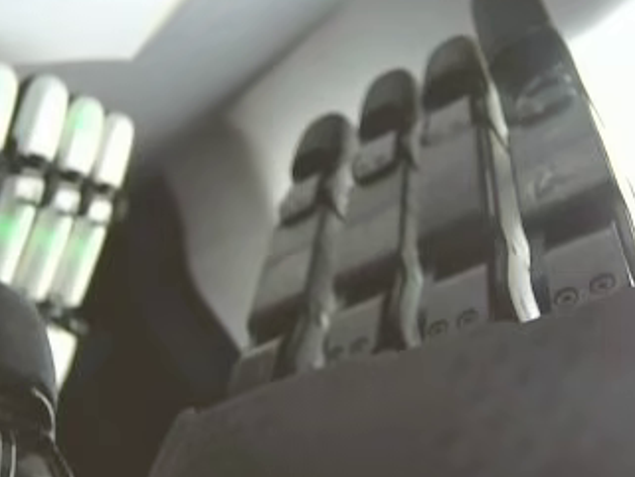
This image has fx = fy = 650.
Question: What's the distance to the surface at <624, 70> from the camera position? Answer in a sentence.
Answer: I'd estimate 345 millimeters.

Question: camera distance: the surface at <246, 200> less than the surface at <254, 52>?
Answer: No

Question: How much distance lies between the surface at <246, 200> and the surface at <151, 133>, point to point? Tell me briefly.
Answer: 98 millimeters

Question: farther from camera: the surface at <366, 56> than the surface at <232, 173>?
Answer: No

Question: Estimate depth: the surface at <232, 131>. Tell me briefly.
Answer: Approximately 522 millimeters.

